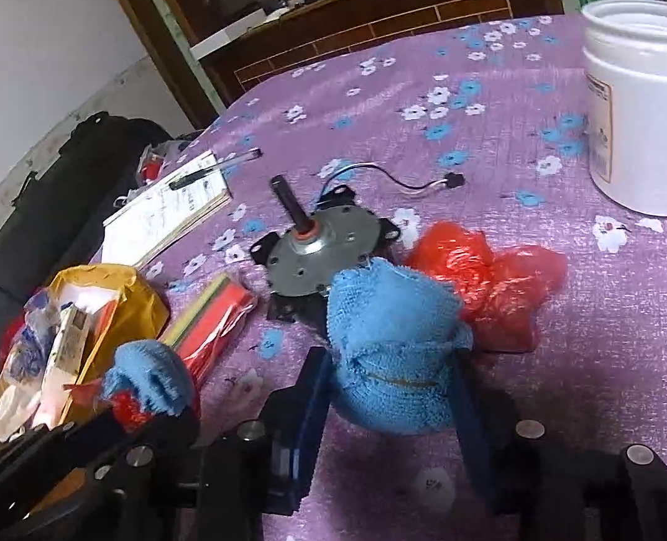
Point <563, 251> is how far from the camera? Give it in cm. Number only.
16.1
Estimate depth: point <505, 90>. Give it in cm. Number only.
30.2
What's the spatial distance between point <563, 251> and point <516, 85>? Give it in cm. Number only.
22.5
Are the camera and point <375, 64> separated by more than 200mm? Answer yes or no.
yes
